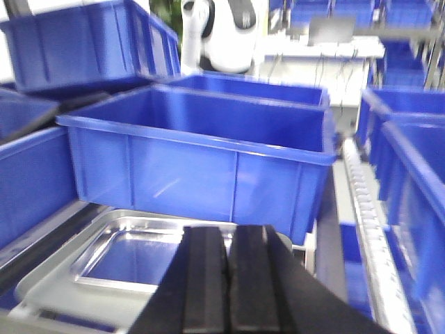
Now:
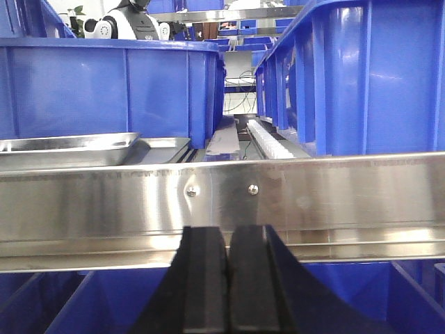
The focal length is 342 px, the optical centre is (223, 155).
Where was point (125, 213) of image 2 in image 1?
out of view
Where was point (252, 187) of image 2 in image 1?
out of view
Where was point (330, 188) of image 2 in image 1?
out of view
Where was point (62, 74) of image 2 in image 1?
[175, 161]
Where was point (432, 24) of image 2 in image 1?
out of view
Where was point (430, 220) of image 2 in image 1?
out of view
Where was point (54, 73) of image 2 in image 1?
[168, 159]
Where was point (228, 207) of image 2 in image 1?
out of view
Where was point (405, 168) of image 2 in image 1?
out of view
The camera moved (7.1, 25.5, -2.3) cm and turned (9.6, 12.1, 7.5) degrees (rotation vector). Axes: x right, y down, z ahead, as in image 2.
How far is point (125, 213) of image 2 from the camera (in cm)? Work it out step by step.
Match in image 1: out of view, so can't triangulate
Depth: about 31.7 cm
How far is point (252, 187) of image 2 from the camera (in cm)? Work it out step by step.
Match in image 1: out of view, so can't triangulate
Depth: about 30.9 cm
